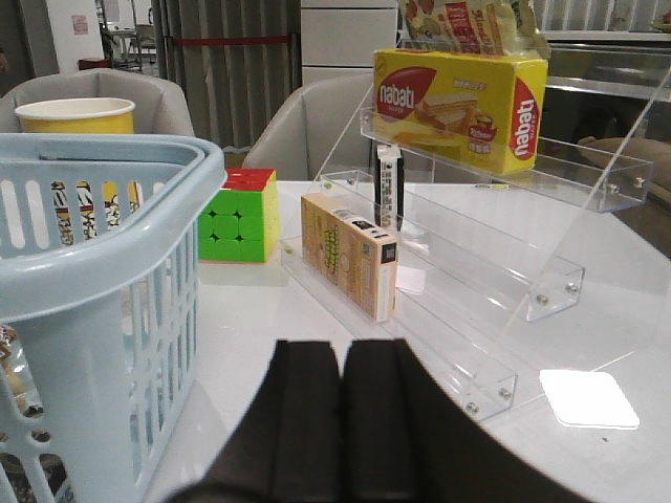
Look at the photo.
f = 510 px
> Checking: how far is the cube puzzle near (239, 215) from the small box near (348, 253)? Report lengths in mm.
153 millimetres
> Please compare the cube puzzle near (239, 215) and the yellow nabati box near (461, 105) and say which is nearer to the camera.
the yellow nabati box
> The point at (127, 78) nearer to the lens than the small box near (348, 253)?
no
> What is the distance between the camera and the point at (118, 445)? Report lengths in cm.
26.1 centimetres
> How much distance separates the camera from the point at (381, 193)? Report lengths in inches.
19.8 inches
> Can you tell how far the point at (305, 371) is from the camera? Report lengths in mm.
99 millimetres
